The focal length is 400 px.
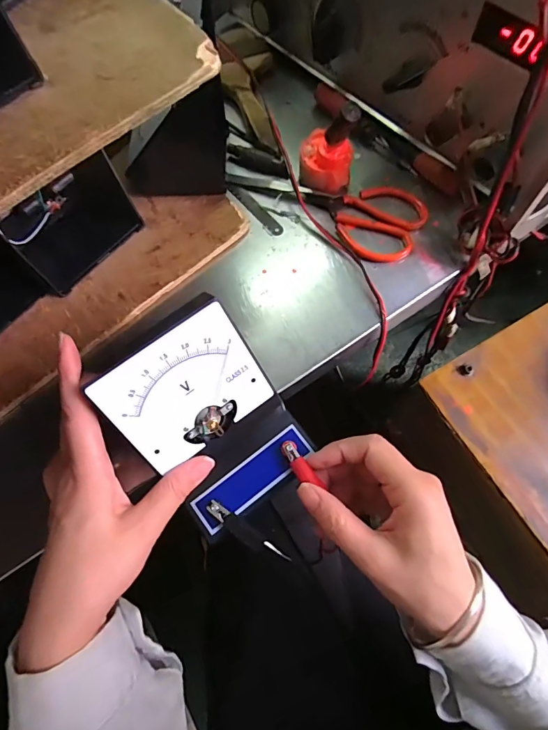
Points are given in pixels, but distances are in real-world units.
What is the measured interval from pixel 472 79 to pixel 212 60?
0.209 metres

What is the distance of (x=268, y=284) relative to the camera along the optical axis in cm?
35.0

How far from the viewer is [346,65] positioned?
40.0cm

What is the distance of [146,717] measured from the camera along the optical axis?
23.7 cm

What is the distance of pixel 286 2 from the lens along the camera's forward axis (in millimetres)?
411

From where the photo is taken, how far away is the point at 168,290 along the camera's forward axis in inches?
13.72

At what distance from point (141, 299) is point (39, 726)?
274mm

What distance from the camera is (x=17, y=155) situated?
21.4 centimetres

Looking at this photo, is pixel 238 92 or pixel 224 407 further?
pixel 238 92

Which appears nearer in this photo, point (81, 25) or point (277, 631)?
point (81, 25)

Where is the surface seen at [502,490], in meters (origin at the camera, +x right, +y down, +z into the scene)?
(0.222, 0.122, 0.392)

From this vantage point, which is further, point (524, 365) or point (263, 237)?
point (524, 365)

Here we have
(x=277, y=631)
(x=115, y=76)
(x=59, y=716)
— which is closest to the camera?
(x=59, y=716)

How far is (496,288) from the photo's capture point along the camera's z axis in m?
1.107

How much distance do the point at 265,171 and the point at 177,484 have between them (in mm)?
307

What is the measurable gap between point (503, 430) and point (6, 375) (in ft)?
1.511

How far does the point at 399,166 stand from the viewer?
390mm

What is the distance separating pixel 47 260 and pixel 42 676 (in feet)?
1.150

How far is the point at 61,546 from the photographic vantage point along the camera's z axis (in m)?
0.217

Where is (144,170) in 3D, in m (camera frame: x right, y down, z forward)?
(-0.119, -0.179, 0.370)

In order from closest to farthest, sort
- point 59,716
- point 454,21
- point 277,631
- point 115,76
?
point 59,716
point 115,76
point 454,21
point 277,631

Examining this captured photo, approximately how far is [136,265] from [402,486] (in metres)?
0.280

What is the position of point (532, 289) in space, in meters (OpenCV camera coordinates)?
(0.674, -0.197, 1.051)
